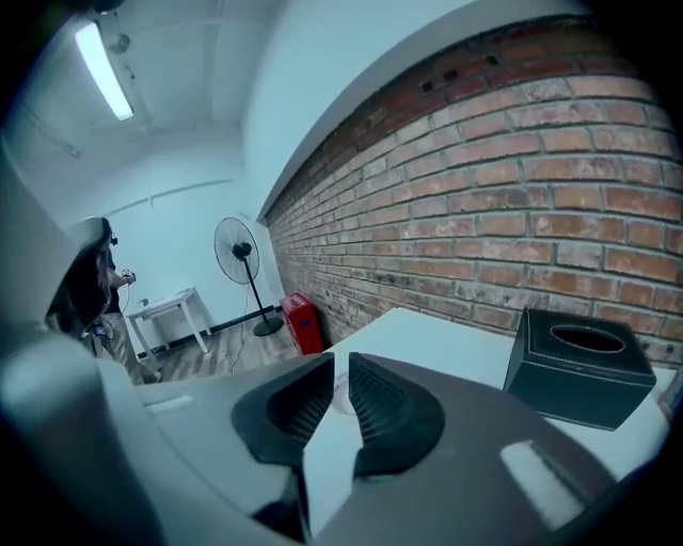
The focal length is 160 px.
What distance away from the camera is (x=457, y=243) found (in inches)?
15.12

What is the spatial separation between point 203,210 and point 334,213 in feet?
7.839

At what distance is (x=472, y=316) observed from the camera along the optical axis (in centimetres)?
38.6

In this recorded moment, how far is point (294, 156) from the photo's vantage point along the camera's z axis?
737mm

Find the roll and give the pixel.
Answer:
(339, 391)

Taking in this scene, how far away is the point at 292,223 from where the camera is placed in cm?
140.1

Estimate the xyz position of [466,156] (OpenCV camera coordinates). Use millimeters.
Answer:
(319, -291, 288)

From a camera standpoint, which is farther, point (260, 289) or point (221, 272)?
point (260, 289)

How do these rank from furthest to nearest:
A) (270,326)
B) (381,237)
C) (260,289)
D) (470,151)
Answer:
(260,289) → (270,326) → (381,237) → (470,151)

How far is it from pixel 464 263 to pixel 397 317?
242 millimetres

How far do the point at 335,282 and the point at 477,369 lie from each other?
0.875 meters

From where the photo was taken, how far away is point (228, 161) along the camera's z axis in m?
2.002

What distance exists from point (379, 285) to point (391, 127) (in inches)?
24.16

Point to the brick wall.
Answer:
(512,214)

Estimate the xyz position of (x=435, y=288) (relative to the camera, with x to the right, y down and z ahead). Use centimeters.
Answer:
(31.0, 5.3, 47.2)

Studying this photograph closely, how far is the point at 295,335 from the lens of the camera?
1.299 meters

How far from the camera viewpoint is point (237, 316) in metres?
2.365

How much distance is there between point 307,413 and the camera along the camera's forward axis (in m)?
0.066

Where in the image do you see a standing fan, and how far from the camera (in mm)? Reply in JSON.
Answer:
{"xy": [240, 257], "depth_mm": 1839}

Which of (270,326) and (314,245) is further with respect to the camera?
(270,326)
